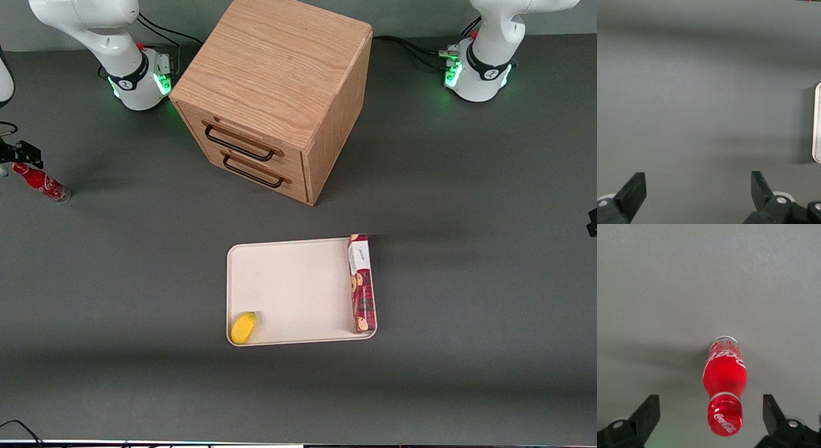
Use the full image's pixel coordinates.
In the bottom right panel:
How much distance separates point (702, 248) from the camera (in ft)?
0.904

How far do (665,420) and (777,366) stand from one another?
0.237 metres

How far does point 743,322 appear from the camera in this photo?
298 mm

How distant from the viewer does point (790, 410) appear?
33.1cm

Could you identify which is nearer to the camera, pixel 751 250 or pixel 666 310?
pixel 751 250

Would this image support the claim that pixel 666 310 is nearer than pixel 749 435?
Yes

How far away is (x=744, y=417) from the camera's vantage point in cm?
34.1

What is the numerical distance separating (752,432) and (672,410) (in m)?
0.163

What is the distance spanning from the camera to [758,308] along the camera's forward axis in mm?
291

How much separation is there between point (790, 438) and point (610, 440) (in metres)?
0.084

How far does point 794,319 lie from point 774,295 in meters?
0.053

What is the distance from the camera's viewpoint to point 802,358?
0.305 metres

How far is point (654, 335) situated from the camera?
31.3cm

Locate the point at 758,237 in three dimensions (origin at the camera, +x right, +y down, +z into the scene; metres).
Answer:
(0.075, -0.148, 0.266)

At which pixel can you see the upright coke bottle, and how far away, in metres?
[725, 382], 0.185 metres

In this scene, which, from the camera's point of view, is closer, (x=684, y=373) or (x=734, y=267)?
(x=734, y=267)

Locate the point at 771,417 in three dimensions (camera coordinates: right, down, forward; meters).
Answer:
(0.039, 0.050, 0.108)

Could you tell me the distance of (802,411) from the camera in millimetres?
329
